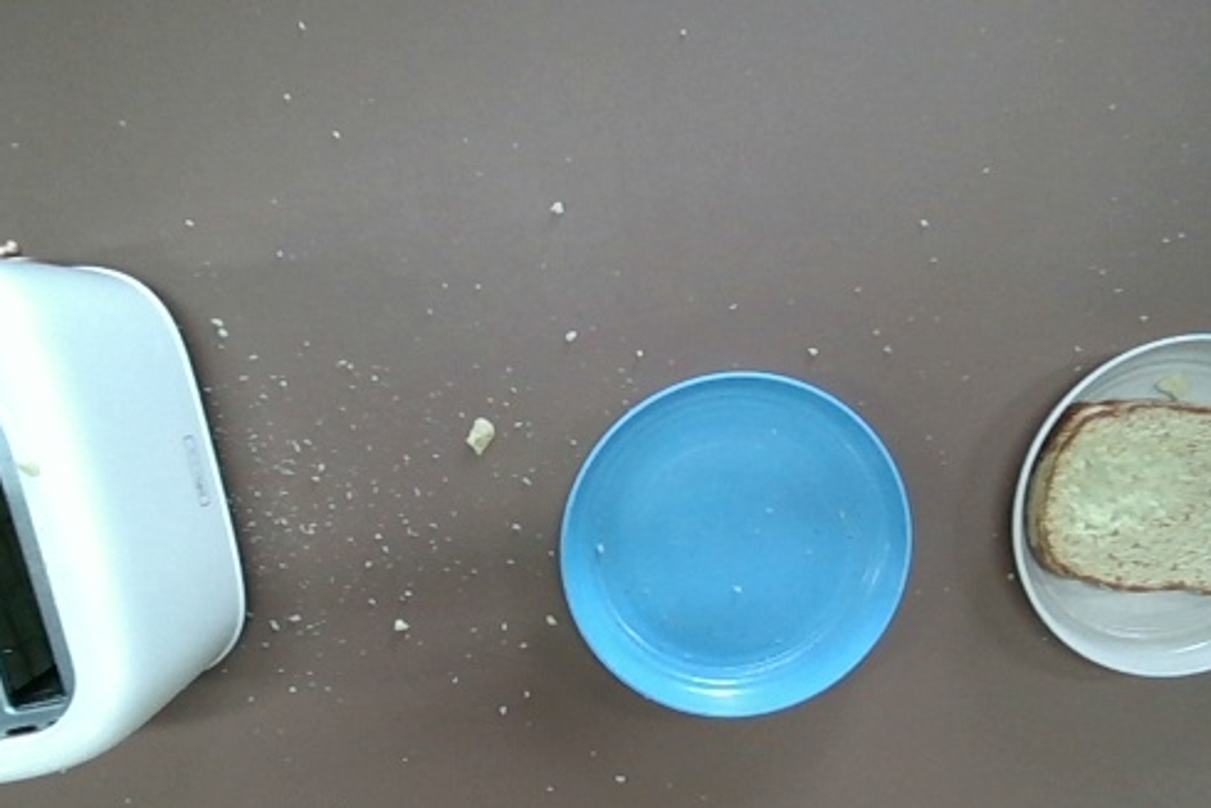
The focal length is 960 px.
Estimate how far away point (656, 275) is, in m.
0.531
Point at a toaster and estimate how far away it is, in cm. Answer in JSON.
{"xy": [25, 391], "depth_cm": 37.5}
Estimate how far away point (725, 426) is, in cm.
53.5
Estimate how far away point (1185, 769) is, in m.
0.596
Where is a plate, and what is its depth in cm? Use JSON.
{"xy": [740, 515], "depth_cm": 54.9}
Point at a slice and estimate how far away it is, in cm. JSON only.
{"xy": [1150, 495], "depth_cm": 54.2}
